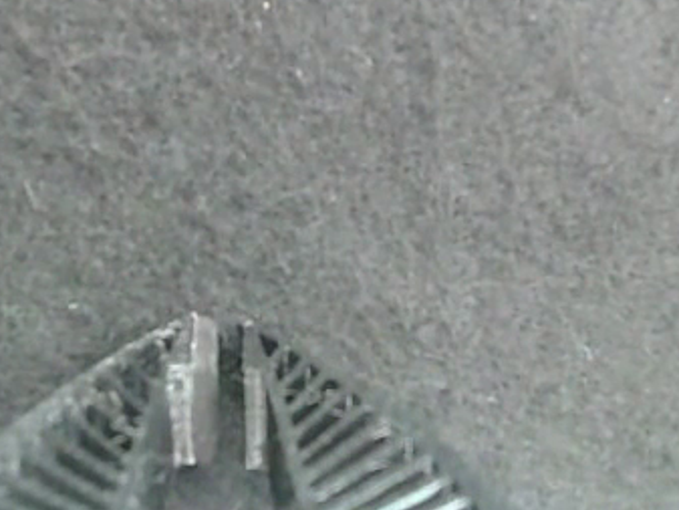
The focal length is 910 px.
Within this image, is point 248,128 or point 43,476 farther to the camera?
point 248,128

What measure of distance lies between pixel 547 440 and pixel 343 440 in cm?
5.2

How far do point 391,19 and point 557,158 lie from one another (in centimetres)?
3.3

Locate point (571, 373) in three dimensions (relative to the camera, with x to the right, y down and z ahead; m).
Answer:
(0.036, 0.018, 0.148)

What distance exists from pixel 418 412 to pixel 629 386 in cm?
3.4

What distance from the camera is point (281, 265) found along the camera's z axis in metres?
0.138

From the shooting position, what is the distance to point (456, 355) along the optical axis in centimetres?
14.4

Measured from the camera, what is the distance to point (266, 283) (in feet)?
0.453

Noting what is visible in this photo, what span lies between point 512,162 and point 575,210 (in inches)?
0.49

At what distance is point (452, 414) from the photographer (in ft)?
0.478

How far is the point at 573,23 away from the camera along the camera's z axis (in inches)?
5.51

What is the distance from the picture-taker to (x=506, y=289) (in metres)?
0.144

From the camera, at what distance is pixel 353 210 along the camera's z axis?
0.455ft

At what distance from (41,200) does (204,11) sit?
3.7 cm

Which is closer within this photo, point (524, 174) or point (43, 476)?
point (43, 476)

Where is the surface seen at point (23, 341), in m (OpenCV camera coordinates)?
(-0.047, 0.013, 0.133)

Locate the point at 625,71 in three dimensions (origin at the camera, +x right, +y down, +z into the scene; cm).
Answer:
(4.3, -2.8, 14.2)

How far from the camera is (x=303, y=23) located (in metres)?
0.133

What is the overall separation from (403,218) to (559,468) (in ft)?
0.153

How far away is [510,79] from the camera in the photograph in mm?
140

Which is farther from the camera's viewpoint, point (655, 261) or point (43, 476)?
point (655, 261)
